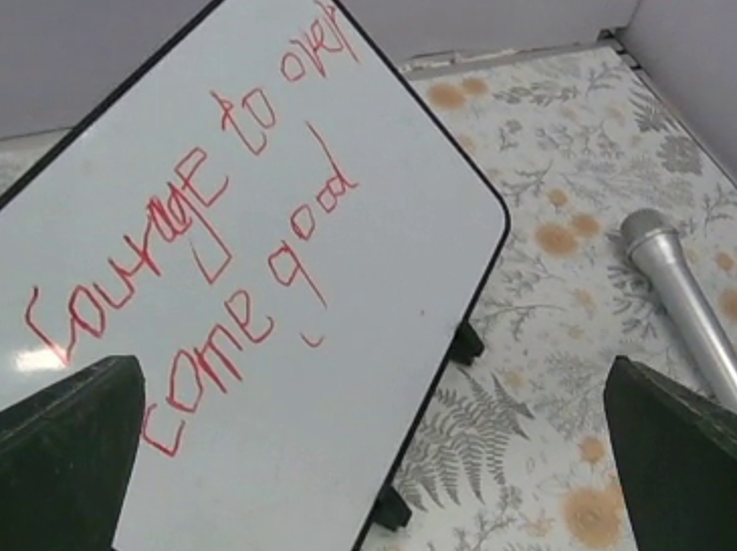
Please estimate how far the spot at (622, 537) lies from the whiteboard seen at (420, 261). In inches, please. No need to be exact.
About 10 in, straight-line.

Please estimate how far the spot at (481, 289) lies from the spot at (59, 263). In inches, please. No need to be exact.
About 13 in, straight-line.

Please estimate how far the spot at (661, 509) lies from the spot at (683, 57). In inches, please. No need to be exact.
About 36 in, straight-line.

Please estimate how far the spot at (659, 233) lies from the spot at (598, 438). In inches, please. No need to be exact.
About 8 in, straight-line.

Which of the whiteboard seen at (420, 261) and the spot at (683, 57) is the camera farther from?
The spot at (683, 57) is farther.

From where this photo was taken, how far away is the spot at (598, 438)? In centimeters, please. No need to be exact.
Around 61 cm.

